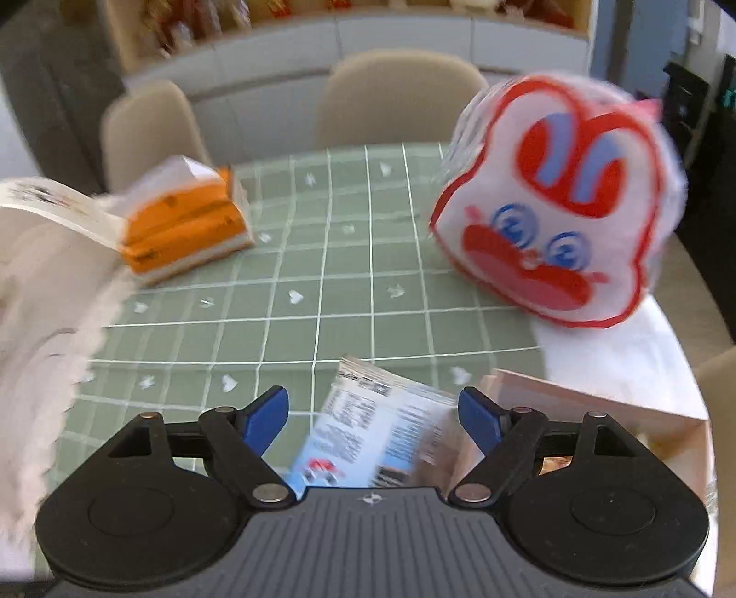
How far is pixel (126, 249) from me, looking through this camera? Round it. 31 centimeters.
Measure the straight-line distance from pixel (197, 379) to pixel (400, 113). Round it. 62 centimeters.
Work out how far pixel (400, 113) is from the camera's viewpoint. Round it. 62 centimeters.
Give me the depth of pixel (302, 165). Round it. 42 centimeters.
Depth estimate for pixel (197, 379), please. Round it. 28 centimeters.
Camera-to-pixel (564, 189) range? Round it. 20 centimeters.
Depth to pixel (412, 476), please. Round it. 20 centimeters.
Report the depth value at pixel (381, 363). Round it. 28 centimeters.
